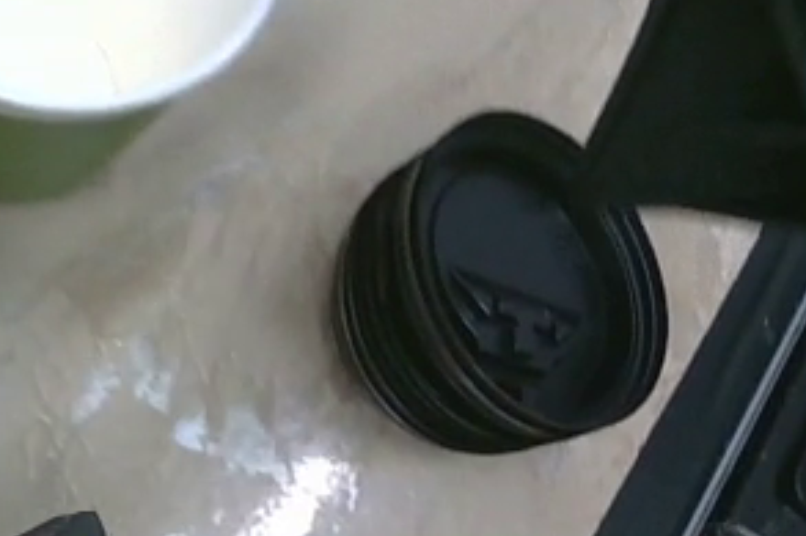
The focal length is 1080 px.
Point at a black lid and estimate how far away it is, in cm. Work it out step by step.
Location: (499, 317)
Opposite edges: (402, 168), (596, 427)
Apparent span = √((596 - 402)² + (427 - 168)²) = 324 px
Real span ≈ 8.8 cm
Depth = focal length · real span / apparent span = 1080 · 8.8 / 324 = 29.3 cm
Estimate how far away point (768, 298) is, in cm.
40.6
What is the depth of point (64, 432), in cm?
27.9
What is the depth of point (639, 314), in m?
0.317
